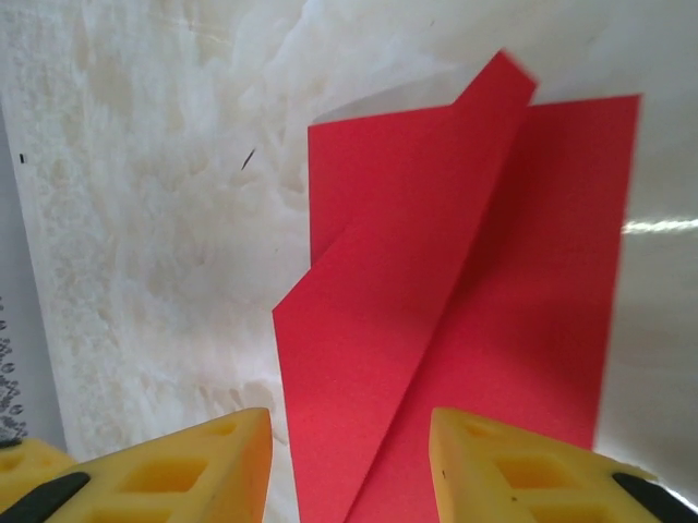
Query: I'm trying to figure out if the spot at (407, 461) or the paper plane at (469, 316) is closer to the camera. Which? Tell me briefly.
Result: The paper plane at (469, 316) is closer to the camera.
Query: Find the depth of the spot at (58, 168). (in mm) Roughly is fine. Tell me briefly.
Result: Estimated at 374 millimeters.
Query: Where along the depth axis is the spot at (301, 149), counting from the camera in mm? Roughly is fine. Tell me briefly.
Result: It's 149 millimeters away.
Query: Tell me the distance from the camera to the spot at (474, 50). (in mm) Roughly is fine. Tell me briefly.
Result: Looks like 101 millimeters.
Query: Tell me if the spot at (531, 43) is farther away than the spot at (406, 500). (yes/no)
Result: no
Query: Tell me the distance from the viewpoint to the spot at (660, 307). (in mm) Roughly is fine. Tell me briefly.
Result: It's roughly 83 millimeters from the lens.
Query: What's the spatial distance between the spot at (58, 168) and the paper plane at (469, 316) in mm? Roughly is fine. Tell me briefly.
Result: Roughly 401 millimeters.
